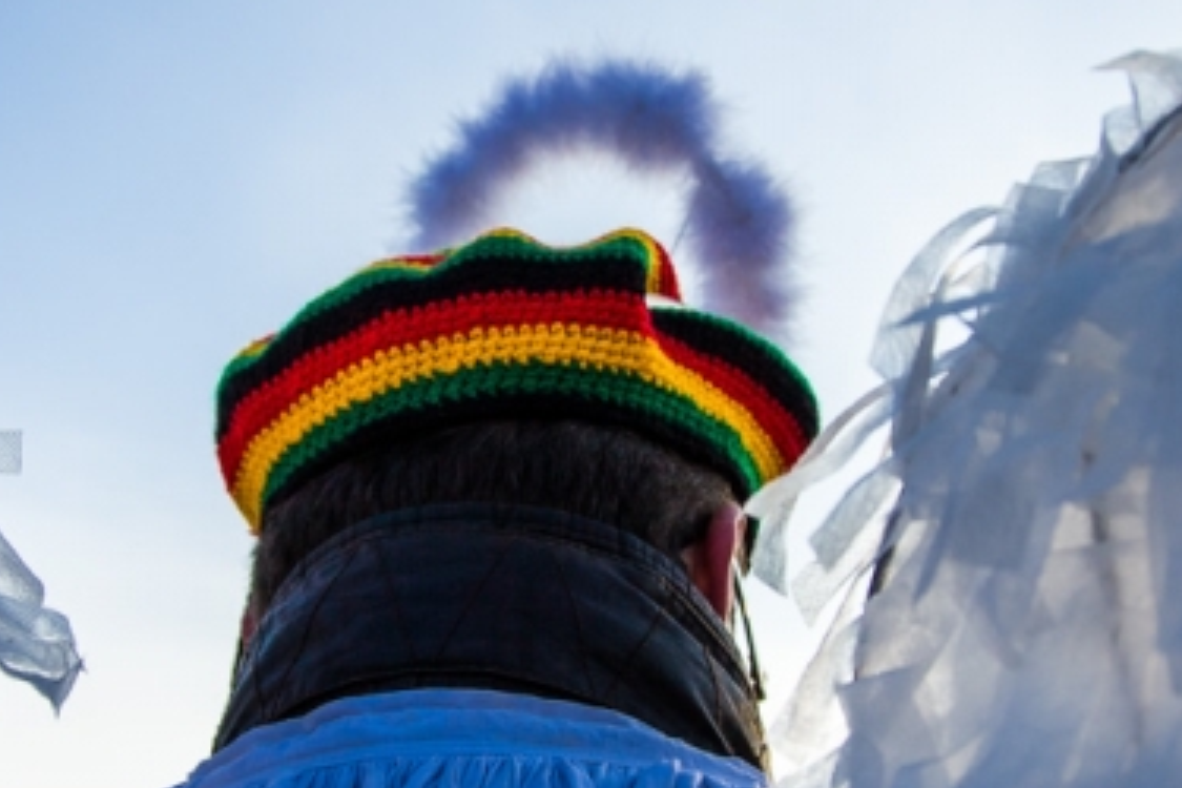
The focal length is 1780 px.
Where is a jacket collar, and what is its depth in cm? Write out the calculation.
Pixel: (499, 625)
Opposite edges: (266, 613), (739, 657)
Span in pixels = √((739 - 266)² + (657 - 613)²) = 475 px
True span ≈ 16.5 cm
Depth = focal length × true span / span in pixels = 1780 × 16.5 / 475 = 61.8 cm
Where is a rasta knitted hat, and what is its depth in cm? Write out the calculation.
Pixel: (509, 360)
Opposite edges: (225, 373), (780, 354)
Span in pixels = √((780 - 225)² + (373 - 354)²) = 555 px
True span ≈ 21.7 cm
Depth = focal length × true span / span in pixels = 1780 × 21.7 / 555 = 69.6 cm
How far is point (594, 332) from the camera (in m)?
0.68
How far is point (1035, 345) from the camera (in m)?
0.35
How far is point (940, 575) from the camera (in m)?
0.36
